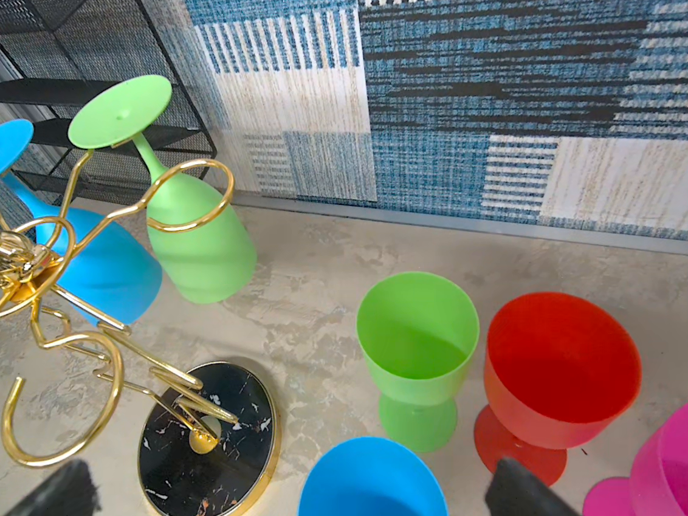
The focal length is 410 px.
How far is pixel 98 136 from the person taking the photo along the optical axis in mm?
250

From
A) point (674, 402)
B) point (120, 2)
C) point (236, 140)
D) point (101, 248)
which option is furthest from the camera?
point (236, 140)

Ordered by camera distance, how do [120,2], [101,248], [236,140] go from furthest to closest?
[236,140]
[120,2]
[101,248]

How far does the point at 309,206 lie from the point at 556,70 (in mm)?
350

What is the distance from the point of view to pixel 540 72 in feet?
1.434

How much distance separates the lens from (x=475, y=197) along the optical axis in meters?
0.570

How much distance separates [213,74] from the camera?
54.1 cm

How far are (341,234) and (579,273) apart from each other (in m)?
0.282

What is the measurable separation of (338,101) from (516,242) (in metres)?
0.273

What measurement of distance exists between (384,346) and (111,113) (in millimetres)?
265

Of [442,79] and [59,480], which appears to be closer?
[59,480]

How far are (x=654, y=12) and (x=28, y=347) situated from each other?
80.1cm

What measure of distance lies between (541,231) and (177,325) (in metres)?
0.484

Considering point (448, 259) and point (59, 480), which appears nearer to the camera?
point (59, 480)

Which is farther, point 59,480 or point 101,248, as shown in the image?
point 101,248

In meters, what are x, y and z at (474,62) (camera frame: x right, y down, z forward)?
(0.131, -0.190, 0.445)

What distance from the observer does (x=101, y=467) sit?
0.431 metres

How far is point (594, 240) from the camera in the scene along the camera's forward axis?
1.736ft

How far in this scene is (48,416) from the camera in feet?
1.563

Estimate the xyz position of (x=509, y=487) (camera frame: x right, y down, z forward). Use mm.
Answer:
(35, 46, 94)

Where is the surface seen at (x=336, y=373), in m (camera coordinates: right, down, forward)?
(-0.011, 0.121, 0.463)

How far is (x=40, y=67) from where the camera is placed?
0.606 meters

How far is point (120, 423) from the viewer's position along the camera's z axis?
1.506 feet
